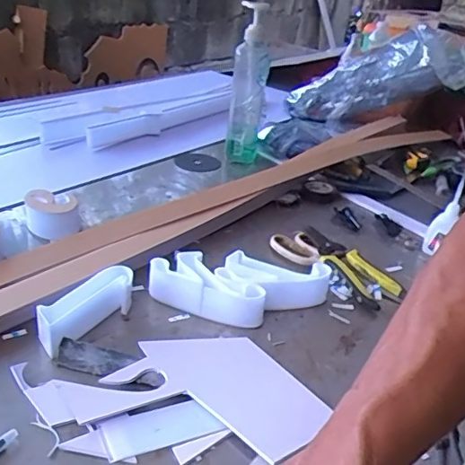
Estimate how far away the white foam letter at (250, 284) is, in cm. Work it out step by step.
Opposite edges: (148, 273), (326, 299)
Actual span ≈ 20.9 cm
Span in the image = √((326 − 148)² + (299 − 273)²) = 180 px
Focal length ≈ 530 px
Distance = focal length × actual span ÷ span in the image = 530 × 20.9 ÷ 180 = 61.5 cm
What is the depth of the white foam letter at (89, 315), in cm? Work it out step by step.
Opposite edges: (38, 336), (133, 279)
Actual span ≈ 11.9 cm
Span in the image = √((133 − 38)² + (336 − 279)²) = 111 px
Distance = focal length × actual span ÷ span in the image = 530 × 11.9 ÷ 111 = 56.8 cm
